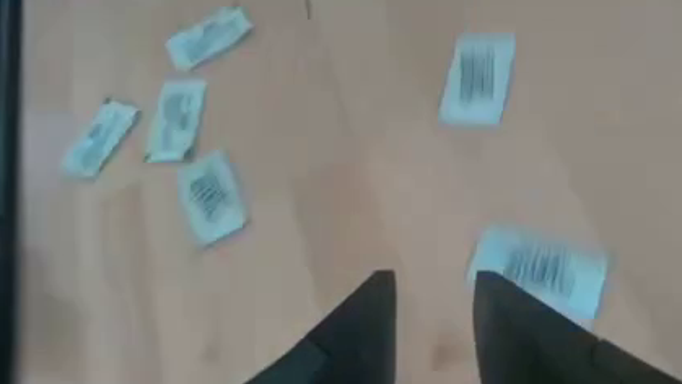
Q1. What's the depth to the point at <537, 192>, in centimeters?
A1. 26.2 cm.

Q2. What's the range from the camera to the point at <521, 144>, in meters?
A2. 0.276 m.

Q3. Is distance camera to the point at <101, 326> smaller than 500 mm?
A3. Yes.

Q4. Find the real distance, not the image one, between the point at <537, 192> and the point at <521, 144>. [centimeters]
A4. 3.0 cm.

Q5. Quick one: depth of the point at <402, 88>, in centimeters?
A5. 31.6 cm.

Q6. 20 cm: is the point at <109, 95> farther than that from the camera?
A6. Yes.

